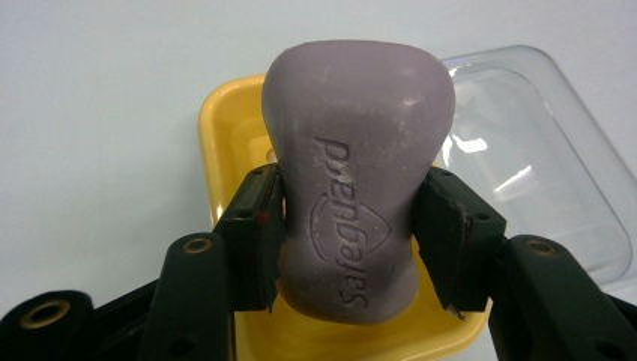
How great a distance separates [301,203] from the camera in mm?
88

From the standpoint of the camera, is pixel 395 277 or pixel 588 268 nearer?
pixel 395 277

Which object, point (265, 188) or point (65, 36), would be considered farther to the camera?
point (65, 36)

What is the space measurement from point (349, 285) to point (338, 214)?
22 millimetres

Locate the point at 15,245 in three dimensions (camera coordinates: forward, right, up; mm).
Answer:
(153, -143, -31)

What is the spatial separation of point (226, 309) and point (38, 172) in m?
0.174

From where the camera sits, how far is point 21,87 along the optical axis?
0.614ft

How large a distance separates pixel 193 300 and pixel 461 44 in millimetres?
215

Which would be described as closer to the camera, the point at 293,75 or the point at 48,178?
the point at 293,75

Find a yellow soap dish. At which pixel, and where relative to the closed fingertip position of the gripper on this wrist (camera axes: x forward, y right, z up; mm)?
[226, 128], offset (37, -52, 31)

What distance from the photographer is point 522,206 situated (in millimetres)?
165

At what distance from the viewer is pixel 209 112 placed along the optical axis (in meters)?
0.140

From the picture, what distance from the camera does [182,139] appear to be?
0.176 m

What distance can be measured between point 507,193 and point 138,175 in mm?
190

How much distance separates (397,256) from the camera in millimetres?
92

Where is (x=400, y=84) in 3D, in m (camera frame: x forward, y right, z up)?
(0.075, 0.019, 0.022)

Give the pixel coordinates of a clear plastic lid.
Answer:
(541, 164)

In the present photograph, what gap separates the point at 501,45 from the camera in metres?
0.205

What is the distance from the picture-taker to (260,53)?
0.199m
